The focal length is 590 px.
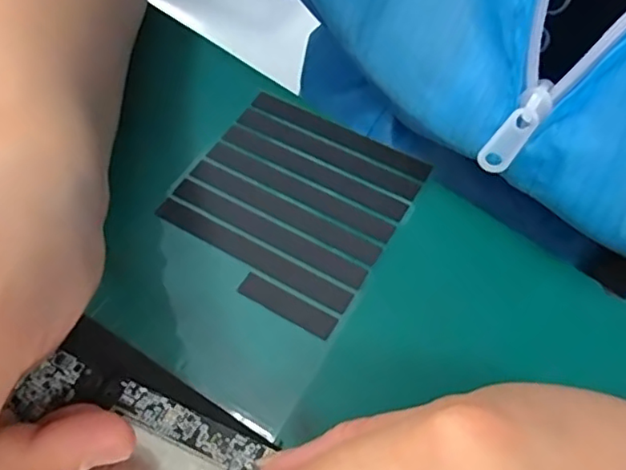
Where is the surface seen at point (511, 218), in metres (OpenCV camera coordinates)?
(0.100, -0.008, 0.295)

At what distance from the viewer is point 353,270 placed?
23.3 centimetres

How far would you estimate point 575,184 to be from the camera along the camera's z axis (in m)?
0.20

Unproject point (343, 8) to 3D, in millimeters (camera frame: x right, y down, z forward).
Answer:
(13, -94, 243)

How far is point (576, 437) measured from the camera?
123 mm

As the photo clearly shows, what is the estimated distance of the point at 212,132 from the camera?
0.892 feet

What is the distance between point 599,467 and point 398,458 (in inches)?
1.59

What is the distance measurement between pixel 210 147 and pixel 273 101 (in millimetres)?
39

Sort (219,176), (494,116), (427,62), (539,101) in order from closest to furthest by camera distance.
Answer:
(539,101)
(494,116)
(427,62)
(219,176)

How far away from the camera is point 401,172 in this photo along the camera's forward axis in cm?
25.8

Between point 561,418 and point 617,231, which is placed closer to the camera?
point 561,418

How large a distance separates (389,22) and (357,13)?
0.01 meters

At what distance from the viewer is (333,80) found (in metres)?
0.35

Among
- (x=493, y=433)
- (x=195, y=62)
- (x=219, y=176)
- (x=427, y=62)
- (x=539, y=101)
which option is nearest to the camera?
(x=493, y=433)

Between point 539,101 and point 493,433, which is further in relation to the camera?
point 539,101

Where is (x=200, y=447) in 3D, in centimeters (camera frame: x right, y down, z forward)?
(-3.5, 6.6, 18.2)

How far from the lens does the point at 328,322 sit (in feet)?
0.72

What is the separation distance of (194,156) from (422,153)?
0.13 meters

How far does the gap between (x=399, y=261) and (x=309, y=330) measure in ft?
0.15

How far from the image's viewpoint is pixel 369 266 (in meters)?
0.23

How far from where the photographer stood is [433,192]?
9.89 inches

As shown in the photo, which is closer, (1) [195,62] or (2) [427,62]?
(2) [427,62]

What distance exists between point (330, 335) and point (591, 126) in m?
0.11
